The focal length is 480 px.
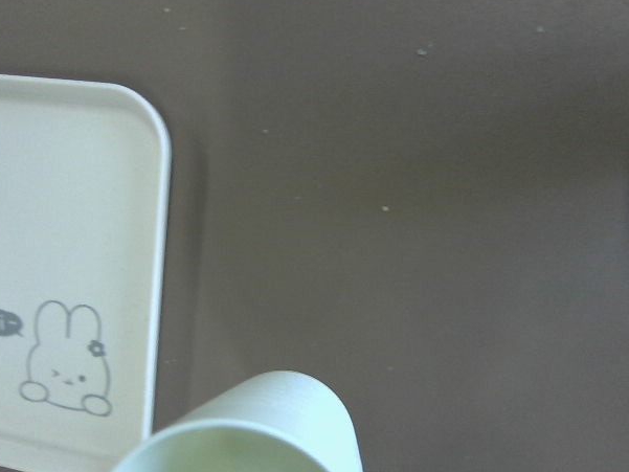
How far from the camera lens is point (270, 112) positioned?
0.246 meters

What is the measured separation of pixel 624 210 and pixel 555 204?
30 mm

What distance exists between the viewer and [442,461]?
241 mm

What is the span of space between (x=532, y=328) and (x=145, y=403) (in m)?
0.205

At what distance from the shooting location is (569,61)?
0.716ft

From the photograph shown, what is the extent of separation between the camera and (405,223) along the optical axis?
0.237 metres

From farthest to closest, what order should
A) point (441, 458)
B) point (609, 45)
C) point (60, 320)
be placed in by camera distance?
point (60, 320), point (441, 458), point (609, 45)

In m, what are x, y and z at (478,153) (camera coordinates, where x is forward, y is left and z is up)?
(0.228, -0.078, 0.039)

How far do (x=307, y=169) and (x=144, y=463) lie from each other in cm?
14.7

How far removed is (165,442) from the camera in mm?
173

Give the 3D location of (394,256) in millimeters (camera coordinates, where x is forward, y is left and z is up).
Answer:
(239, -39, -10)

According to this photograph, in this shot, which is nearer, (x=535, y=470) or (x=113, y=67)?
(x=535, y=470)

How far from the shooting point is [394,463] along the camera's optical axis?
0.807ft

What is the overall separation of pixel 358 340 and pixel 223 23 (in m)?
0.176

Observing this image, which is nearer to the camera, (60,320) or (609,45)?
(609,45)

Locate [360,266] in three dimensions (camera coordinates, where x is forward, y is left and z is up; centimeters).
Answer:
(24.3, -2.3, -1.5)

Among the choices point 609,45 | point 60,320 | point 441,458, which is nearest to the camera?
point 609,45

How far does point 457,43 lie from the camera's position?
8.94 inches

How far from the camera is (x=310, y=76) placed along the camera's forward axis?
0.792 ft

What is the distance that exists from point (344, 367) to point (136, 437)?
0.417 ft

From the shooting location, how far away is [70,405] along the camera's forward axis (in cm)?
28.0

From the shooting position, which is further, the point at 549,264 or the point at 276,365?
the point at 276,365

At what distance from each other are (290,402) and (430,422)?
0.108 m
